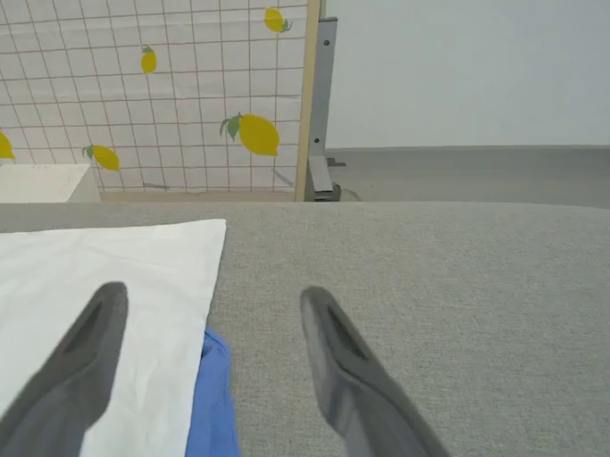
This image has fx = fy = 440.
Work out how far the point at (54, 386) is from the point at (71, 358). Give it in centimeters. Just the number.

0.8

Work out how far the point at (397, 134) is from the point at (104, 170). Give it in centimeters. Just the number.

67.0

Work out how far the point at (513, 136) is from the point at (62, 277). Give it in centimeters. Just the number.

105.9

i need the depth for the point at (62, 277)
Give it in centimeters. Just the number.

31.9

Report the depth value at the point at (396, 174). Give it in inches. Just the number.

46.3

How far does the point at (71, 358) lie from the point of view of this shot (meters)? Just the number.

0.074

